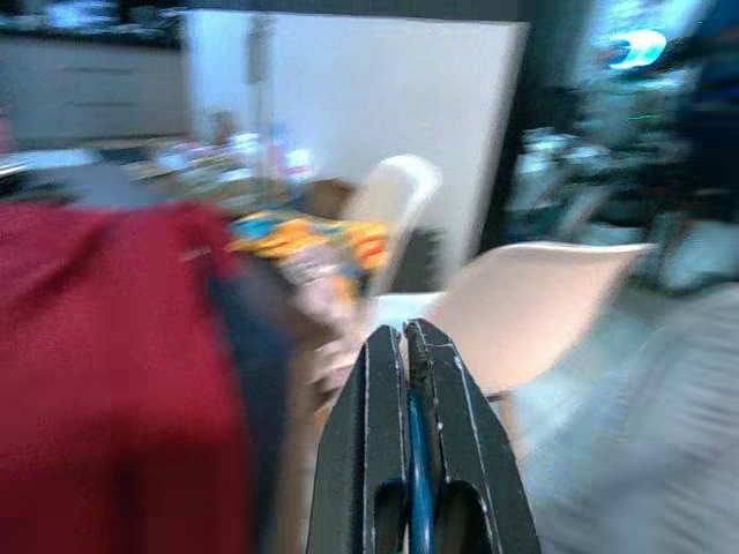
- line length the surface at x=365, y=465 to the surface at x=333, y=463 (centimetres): 0.6
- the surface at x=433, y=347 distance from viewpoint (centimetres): 9.0
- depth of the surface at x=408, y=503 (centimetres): 6.9
